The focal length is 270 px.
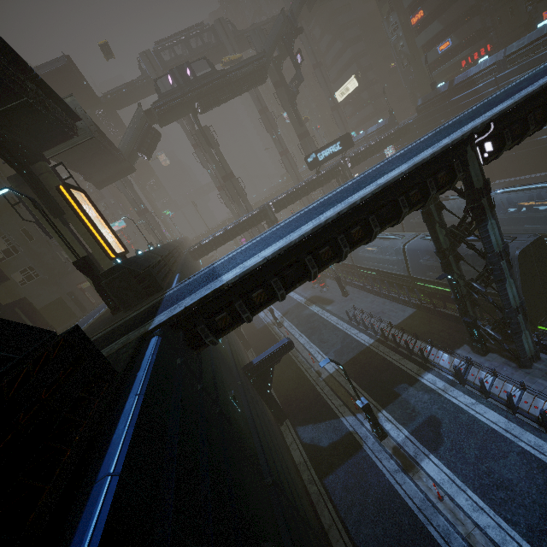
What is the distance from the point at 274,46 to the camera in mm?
40156

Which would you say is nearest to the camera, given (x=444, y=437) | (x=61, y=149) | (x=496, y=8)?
(x=444, y=437)

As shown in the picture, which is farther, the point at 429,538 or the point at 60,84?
the point at 60,84

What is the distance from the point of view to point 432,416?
1388cm

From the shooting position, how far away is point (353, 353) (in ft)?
68.8

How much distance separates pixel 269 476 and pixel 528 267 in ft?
53.7

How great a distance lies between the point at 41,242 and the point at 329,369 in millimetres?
27952

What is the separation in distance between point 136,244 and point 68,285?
161 ft

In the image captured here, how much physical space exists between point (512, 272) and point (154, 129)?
42298mm

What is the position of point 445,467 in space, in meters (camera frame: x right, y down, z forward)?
(7.41, 8.33, 11.77)

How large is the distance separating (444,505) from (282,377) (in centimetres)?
1350

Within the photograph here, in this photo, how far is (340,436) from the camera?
15492 mm

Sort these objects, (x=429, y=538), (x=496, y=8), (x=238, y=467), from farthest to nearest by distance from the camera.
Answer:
(x=496, y=8)
(x=429, y=538)
(x=238, y=467)

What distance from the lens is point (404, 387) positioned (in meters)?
16.2

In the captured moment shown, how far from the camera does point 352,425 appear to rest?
1573cm

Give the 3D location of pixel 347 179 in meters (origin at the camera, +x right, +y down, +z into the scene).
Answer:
(11.26, -14.38, 41.66)

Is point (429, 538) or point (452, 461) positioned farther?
point (452, 461)

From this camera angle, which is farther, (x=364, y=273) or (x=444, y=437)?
(x=364, y=273)

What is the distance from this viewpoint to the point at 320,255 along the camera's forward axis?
9.14m

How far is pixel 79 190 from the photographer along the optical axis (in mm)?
13727

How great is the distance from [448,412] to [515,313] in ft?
18.9

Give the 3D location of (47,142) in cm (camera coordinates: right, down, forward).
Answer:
(-1480, -859, 1791)

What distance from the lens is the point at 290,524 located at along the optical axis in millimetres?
7480
